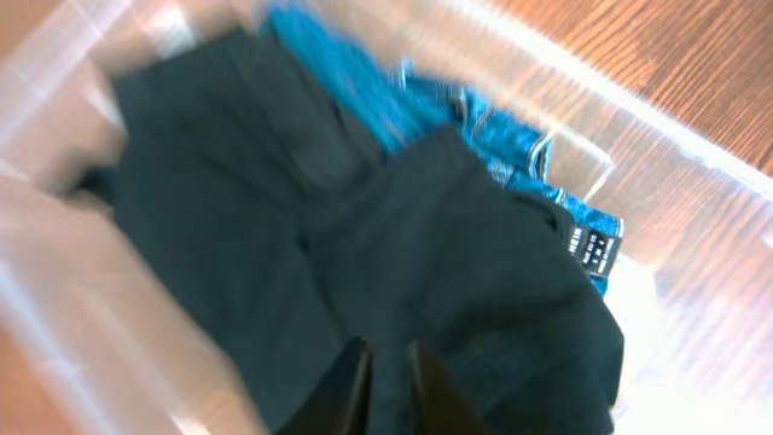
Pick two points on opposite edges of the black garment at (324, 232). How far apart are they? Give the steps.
Actual span ≈ 26.1 cm
Opposite edges: (126, 232), (568, 232)
Span in pixels = 568 − 126 = 442 px
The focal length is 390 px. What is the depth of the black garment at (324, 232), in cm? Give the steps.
Distance from the camera = focal length × actual span ÷ span in pixels = 390 × 26.1 ÷ 442 = 23.0 cm
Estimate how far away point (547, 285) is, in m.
0.177
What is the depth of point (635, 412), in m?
0.258
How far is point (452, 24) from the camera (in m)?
0.342
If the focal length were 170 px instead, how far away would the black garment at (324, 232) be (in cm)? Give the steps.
Distance from the camera = focal length × actual span ÷ span in pixels = 170 × 26.1 ÷ 442 = 10.0 cm
